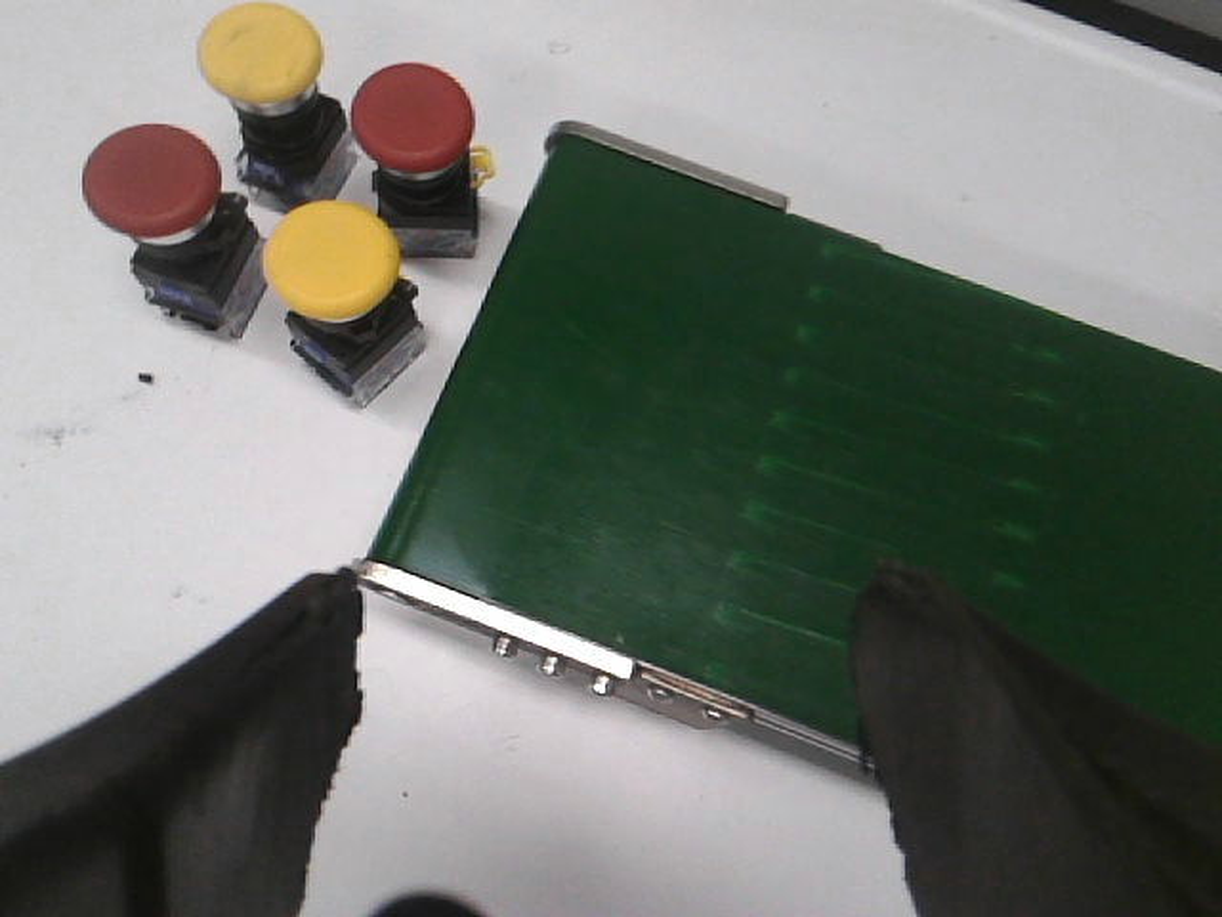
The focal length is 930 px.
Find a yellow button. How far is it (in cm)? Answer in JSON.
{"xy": [329, 256], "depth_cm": 27.2}
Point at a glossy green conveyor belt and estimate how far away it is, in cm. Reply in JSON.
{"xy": [715, 405], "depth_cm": 27.7}
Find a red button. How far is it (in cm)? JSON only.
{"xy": [149, 182], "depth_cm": 27.6}
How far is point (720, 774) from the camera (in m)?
0.308
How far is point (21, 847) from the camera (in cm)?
5.9
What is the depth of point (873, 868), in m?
0.303
